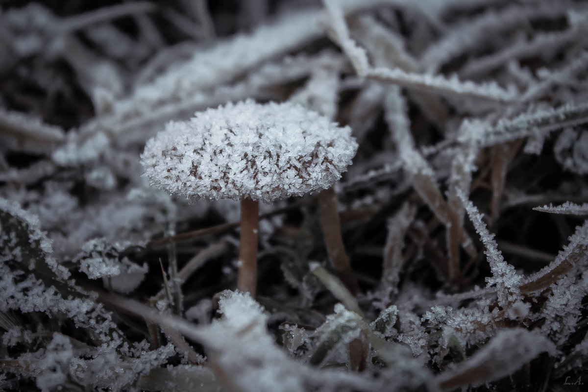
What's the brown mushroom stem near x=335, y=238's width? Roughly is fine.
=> 2 mm
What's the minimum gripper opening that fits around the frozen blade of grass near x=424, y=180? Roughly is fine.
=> 3 mm
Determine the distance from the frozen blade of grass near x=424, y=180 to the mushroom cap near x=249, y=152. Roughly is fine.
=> 31 mm
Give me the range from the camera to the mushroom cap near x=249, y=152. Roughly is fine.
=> 46 mm
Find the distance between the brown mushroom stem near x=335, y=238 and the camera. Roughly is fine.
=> 63 mm
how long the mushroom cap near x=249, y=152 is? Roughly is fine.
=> 21 mm
